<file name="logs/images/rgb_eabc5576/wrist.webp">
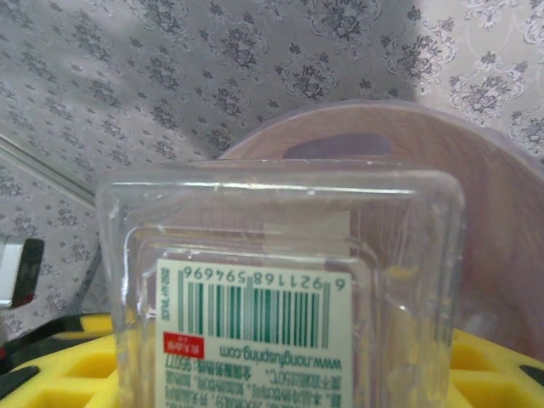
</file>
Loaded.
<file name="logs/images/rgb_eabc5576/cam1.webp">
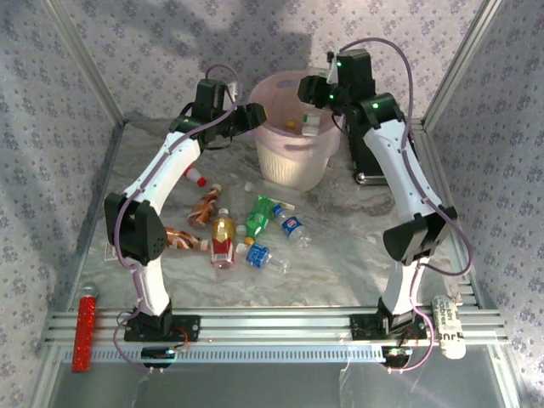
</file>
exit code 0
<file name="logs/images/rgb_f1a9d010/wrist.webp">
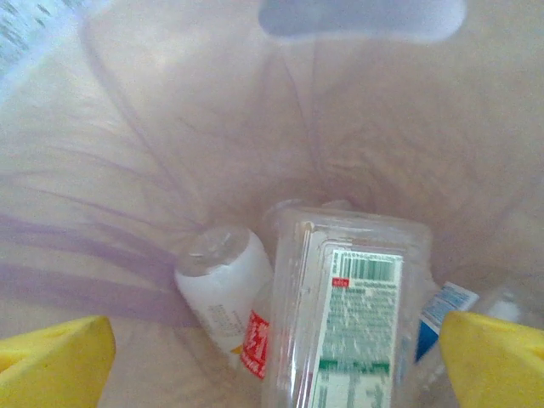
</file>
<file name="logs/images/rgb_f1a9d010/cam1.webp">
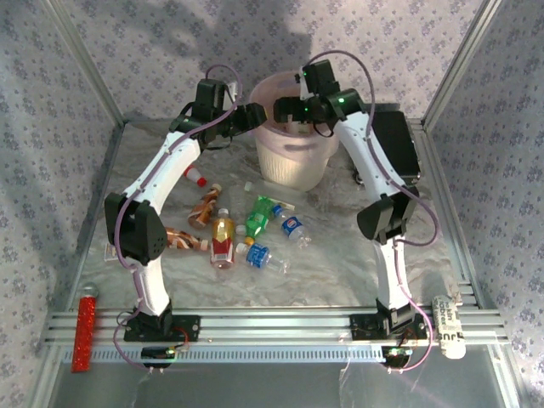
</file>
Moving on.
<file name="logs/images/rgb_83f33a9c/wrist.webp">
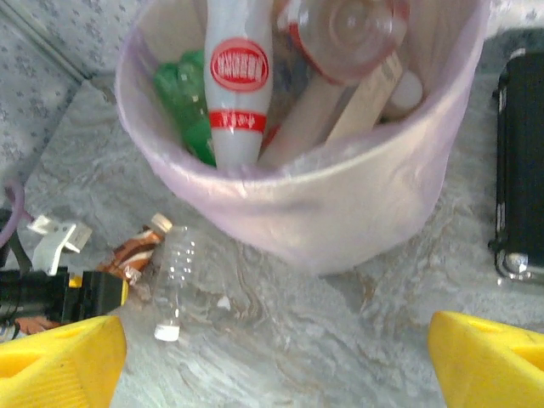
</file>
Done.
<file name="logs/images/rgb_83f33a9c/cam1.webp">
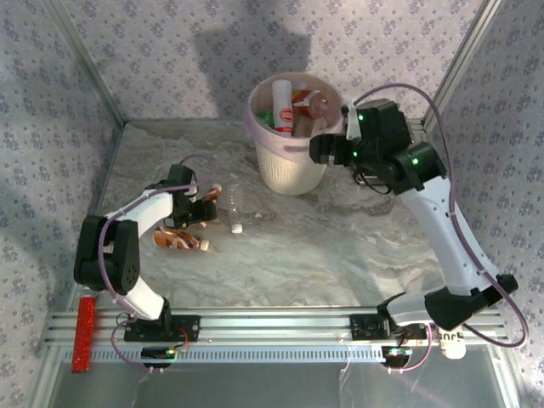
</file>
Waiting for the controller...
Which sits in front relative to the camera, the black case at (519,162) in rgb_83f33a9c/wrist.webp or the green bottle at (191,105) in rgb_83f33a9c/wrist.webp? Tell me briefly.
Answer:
Looks like the green bottle.
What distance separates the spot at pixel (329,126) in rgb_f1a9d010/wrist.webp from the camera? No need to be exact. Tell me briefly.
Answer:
Close to 0.21 metres.
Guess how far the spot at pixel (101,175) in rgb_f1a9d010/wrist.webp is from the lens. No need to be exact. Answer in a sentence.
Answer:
It's 0.16 metres away.
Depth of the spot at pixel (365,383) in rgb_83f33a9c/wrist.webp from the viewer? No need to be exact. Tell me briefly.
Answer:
Somewhere near 0.39 metres.
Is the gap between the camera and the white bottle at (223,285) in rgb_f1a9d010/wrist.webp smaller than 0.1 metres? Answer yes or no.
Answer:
no
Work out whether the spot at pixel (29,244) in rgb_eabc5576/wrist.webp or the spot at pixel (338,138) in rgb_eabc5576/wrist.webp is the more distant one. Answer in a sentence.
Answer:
The spot at pixel (338,138) in rgb_eabc5576/wrist.webp is more distant.
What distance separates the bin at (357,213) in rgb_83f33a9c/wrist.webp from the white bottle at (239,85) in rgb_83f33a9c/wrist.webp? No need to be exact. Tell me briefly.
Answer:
Best guess: 0.13 metres.
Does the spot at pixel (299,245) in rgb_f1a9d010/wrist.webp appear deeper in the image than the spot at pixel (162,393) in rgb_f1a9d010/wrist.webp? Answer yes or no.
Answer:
no
